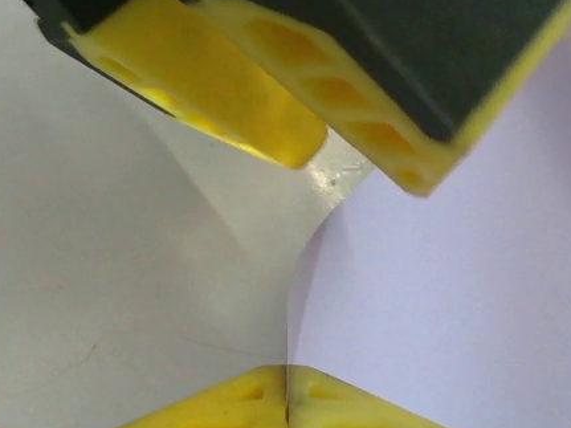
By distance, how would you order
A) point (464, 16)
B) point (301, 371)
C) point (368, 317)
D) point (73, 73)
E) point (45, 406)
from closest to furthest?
point (464, 16) → point (301, 371) → point (45, 406) → point (368, 317) → point (73, 73)

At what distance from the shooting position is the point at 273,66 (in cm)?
7.1

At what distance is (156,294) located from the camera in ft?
0.51

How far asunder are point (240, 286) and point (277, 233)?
0.02 metres

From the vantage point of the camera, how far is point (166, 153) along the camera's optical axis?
0.18 m

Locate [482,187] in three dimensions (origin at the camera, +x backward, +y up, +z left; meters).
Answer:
(-0.191, 0.010, -0.072)

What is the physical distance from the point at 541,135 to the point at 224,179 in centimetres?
12.7

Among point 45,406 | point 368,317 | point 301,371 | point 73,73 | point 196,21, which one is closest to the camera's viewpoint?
point 301,371

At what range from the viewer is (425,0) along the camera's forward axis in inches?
2.24

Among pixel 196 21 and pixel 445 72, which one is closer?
pixel 445 72

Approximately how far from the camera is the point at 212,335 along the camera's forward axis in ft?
0.51

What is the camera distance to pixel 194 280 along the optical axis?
0.16 metres

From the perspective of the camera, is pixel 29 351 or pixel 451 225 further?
pixel 451 225

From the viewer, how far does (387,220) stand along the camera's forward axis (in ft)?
0.59

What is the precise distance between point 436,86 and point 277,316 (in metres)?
0.11

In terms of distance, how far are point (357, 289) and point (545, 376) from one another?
2.56 inches

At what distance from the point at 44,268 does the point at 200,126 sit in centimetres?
7.1

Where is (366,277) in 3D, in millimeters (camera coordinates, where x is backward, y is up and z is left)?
(-169, -21, -26)

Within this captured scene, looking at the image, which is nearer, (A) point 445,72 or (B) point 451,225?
(A) point 445,72

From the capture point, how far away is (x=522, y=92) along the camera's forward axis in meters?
0.22

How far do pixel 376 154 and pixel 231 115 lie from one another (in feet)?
0.15

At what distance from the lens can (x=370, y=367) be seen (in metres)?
0.16

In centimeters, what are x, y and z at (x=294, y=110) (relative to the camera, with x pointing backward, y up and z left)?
(-13.1, 2.6, -0.2)
